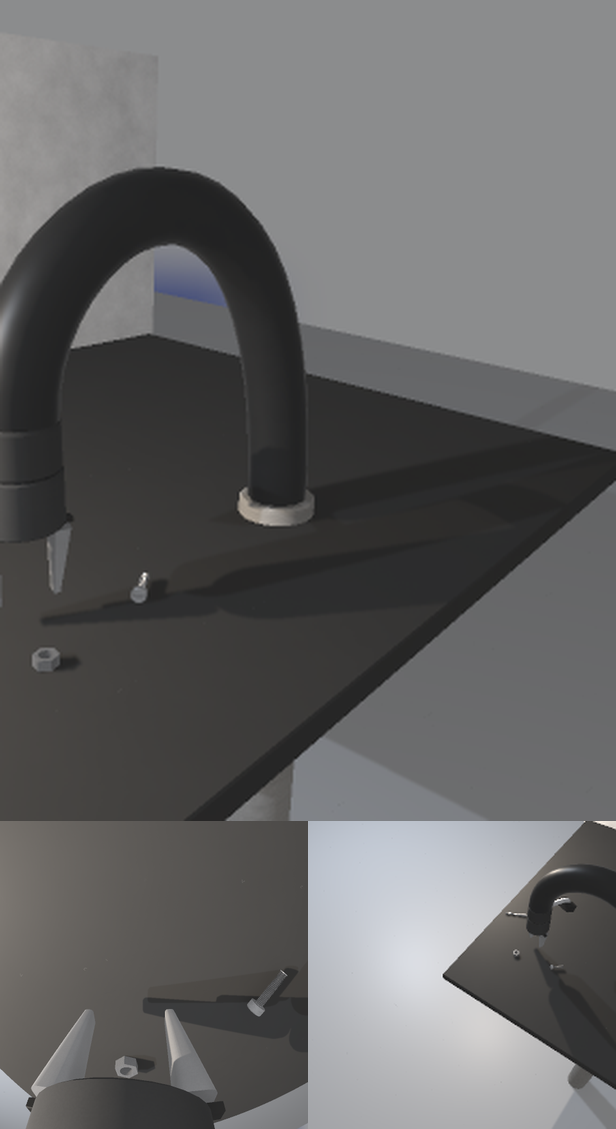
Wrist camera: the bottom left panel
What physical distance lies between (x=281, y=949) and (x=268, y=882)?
55mm

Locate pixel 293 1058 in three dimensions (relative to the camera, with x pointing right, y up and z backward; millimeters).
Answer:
(175, -104, -224)

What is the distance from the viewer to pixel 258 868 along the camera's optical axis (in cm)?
12.5

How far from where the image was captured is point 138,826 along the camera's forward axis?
0.109m

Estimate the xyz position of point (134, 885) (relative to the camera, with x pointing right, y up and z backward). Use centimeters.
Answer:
(-1.1, 5.4, -12.6)

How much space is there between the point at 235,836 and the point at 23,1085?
0.319 meters

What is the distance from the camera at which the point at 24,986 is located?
0.151m

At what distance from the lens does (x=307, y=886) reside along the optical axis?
13.0 centimetres

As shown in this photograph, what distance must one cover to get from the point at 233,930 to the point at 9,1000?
0.184 m

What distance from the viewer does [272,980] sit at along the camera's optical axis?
0.166 m

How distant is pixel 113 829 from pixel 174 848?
0.125 feet

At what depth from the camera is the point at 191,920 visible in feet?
0.455

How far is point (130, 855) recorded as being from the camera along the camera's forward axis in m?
0.117

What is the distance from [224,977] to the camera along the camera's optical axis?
0.528ft

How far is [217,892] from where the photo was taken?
13.1 centimetres

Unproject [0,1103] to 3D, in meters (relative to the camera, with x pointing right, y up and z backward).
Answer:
(-1.611, -1.355, -1.636)
